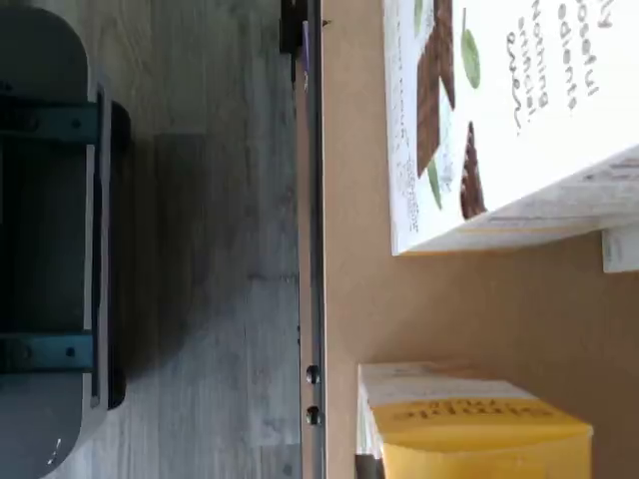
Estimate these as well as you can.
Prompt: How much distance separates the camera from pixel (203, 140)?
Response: 100 centimetres

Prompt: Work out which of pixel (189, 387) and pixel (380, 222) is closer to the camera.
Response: pixel (380, 222)

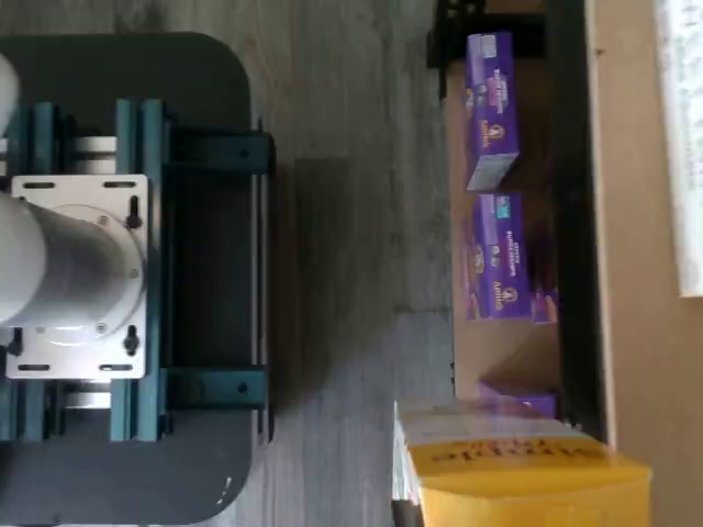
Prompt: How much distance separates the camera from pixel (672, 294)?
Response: 27 centimetres

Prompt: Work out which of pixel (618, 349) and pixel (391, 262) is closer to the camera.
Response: pixel (618, 349)

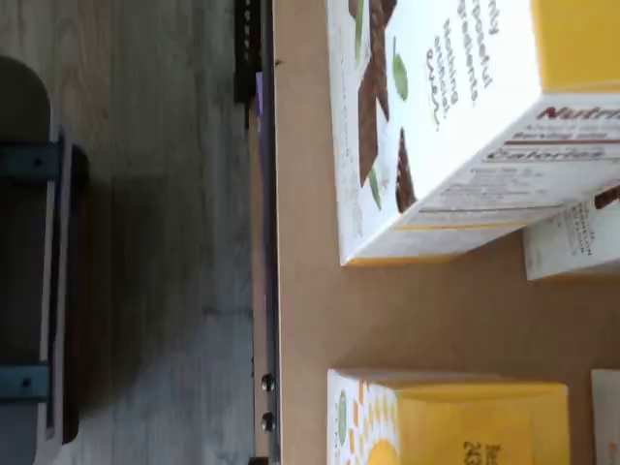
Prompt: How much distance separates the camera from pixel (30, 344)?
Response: 63 centimetres

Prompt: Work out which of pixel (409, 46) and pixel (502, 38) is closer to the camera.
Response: pixel (502, 38)

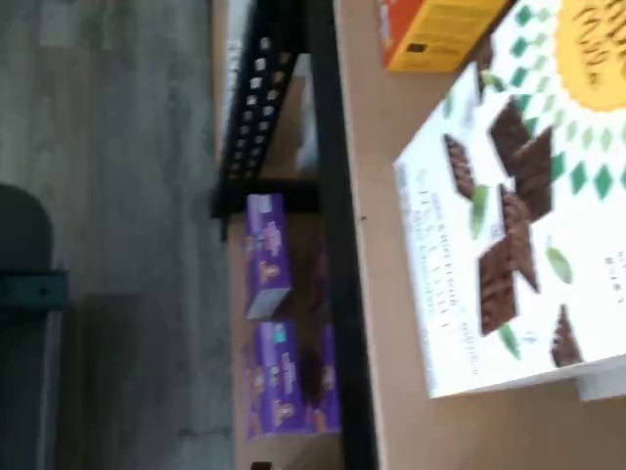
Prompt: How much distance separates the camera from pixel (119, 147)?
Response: 111 centimetres

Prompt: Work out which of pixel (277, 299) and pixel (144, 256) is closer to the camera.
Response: pixel (277, 299)

